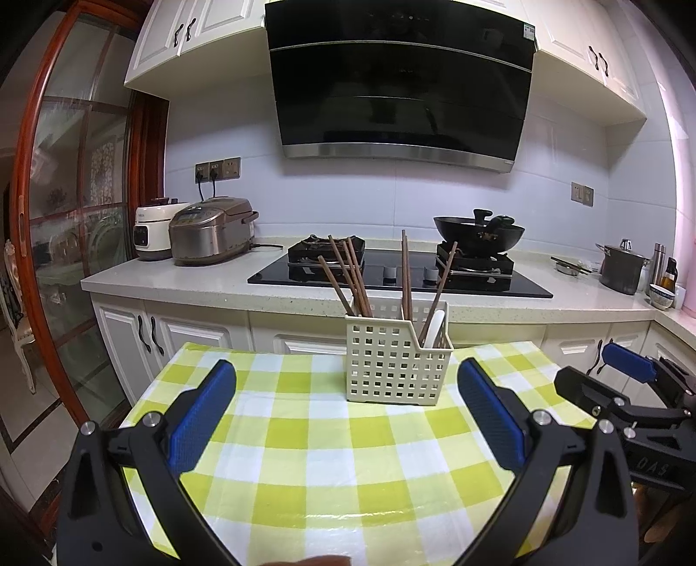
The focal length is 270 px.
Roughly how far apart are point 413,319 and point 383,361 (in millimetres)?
92

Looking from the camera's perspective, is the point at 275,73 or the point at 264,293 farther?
the point at 275,73

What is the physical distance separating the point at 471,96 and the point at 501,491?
1.03m

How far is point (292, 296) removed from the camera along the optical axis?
1.819 ft

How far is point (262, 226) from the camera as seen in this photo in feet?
3.69

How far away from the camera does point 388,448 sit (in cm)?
29.9

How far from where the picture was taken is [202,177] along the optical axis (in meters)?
1.07

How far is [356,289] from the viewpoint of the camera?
1.321 ft

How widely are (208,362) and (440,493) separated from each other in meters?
0.45

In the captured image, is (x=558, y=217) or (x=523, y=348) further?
(x=558, y=217)

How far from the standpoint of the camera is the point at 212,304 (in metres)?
0.58

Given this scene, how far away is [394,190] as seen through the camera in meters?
1.02

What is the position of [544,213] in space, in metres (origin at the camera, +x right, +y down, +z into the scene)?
(0.912, -0.337, 0.958)

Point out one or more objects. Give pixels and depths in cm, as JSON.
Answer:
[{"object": "wok", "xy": [479, 233], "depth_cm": 65.3}, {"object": "kitchen counter", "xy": [209, 283], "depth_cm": 63.3}, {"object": "black gas hob", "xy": [395, 270], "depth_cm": 62.6}, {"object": "green-checked cloth", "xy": [348, 457], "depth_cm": 28.5}, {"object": "cream perforated utensil basket", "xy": [394, 362], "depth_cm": 35.2}, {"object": "white spoon", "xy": [435, 329], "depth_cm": 38.3}]

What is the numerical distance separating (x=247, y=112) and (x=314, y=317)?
1007 mm

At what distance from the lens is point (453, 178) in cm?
97.5

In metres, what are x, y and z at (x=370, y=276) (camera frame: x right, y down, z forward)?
(0.060, -0.028, 0.694)

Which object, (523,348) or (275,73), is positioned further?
(275,73)
